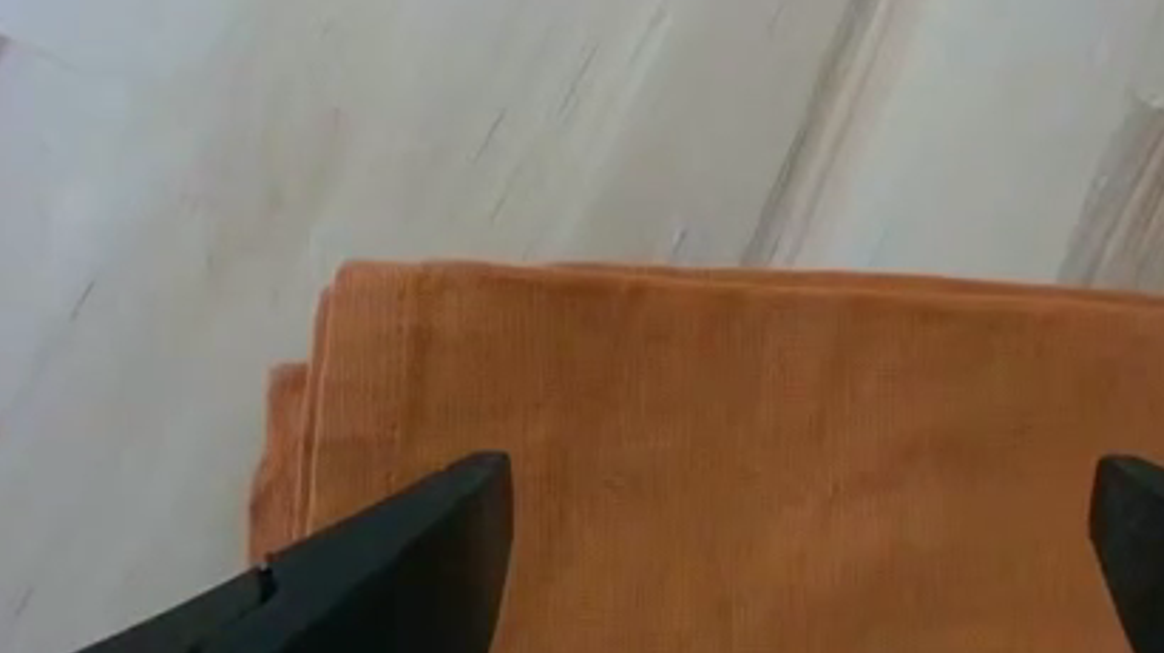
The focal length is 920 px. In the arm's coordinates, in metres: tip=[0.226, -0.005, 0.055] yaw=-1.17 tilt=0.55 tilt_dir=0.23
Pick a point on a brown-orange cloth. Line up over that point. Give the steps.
Brown-orange cloth: at (813, 645)
Going straight down, the gripper lands at: (753, 499)
Offset right in the image ≈ 0.011 m
Offset up in the image ≈ -0.024 m
Image right, in the arm's axes = (cos(yaw), sin(yaw)) = (cos(-1.17), sin(-1.17)) = (0.390, -0.921)
Image up, in the arm's axes = (-sin(yaw), cos(yaw)) = (0.921, 0.390)
Move = offset right · image right + offset up · image up = 0.011 · (0.390, -0.921) + (-0.024) · (0.921, 0.390) = (-0.018, -0.019) m
New position = tip + move = (0.226, -0.005) + (-0.018, -0.019) = (0.208, -0.024) m
Distance to move = √((-0.018)² + (-0.019)²) = 0.026 m
Lined up before moving (within 0.02 m)? 0.026 ≥ 0.02, so no
